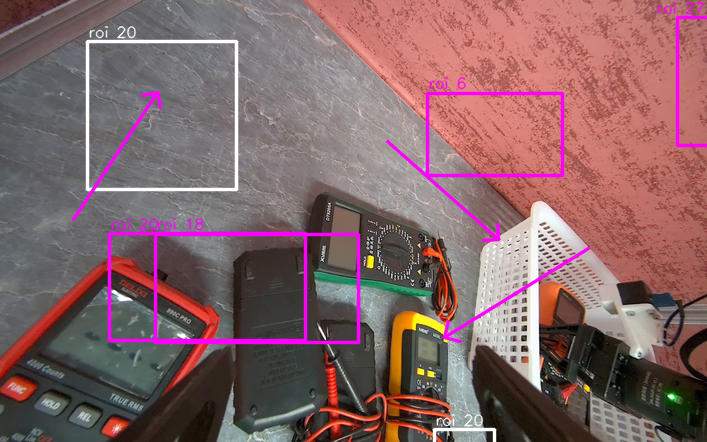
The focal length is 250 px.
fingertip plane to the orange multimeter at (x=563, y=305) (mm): 210
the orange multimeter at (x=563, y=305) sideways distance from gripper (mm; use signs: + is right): 313
